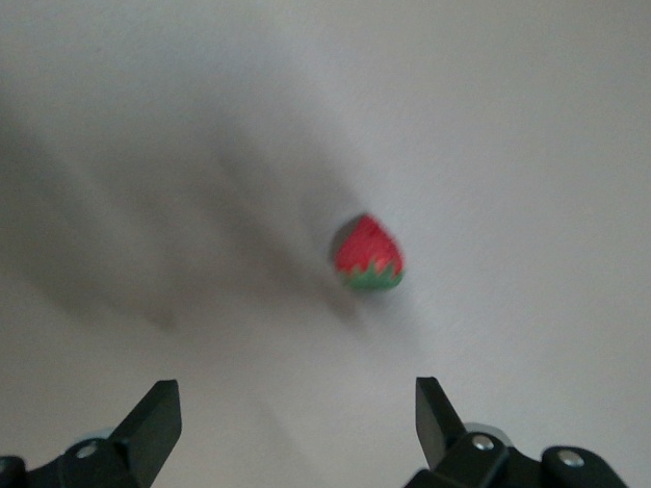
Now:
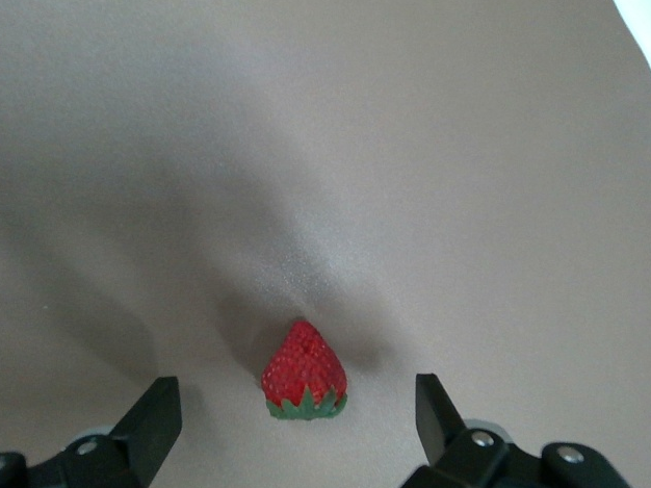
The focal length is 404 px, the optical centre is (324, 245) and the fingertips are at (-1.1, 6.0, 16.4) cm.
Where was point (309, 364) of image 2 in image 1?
[373, 243]
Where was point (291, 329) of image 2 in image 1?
[360, 221]
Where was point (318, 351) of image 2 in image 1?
[380, 235]
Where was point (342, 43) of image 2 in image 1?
out of view
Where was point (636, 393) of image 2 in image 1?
out of view
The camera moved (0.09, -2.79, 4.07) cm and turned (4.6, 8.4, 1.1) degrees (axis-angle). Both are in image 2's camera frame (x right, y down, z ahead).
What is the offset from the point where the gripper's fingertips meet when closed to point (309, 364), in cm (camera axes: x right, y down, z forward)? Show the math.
In image 1: (373, 243)
Lens distortion: small
Corrected for the turn = (373, 243) rotated by (-4.6, -8.4, -1.1) degrees = (314, 275)
Shift in y = 275 - 364 = -89 px
Pixels from centre = 275 - 245 = 30 px
Depth = (focal length * move down - pixels from centre * move ahead) / shift = (404 * (-2.79) - 30 * 4.07) / (-89) = (-1127.16 - 122.1) / (-89) = -1249.26 / (-89) = 14.0 cm
Right of the camera = (x - centre x) * depth / focal length = (309 - 324) * 14.0 / 404 = -0.5 cm
Down from the camera = (y - centre y) * depth / focal length = (364 - 245) * 14.0 / 404 = 4.1 cm
Offset = (right, down, depth) - fingertips = (-0.5, 4.1, 14.0) - (-1.1, 6.0, 16.4) = (0.6, -1.9, -2.4) cm
Between the fingers? no
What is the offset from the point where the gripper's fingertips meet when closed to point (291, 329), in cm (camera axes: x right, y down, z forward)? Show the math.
In image 1: (360, 221)
Lens distortion: small
Corrected for the turn = (360, 221) rotated by (-4.6, -8.4, -1.1) degrees = (300, 253)
Shift in y = 253 - 329 = -76 px
Pixels from centre = 253 - 245 = 8 px
Depth = (focal length * move down - pixels from centre * move ahead) / shift = (404 * (-2.79) - 8 * 4.07) / (-76) = (-1127.16 - 32.56) / (-76) = -1159.72 / (-76) = 15.3 cm
Right of the camera = (x - centre x) * depth / focal length = (291 - 324) * 15.3 / 404 = -1.2 cm
Down from the camera = (y - centre y) * depth / focal length = (329 - 245) * 15.3 / 404 = 3.2 cm
Offset = (right, down, depth) - fingertips = (-1.2, 3.2, 15.3) - (-1.1, 6.0, 16.4) = (-0.1, -2.8, -1.1) cm
Between the fingers? no
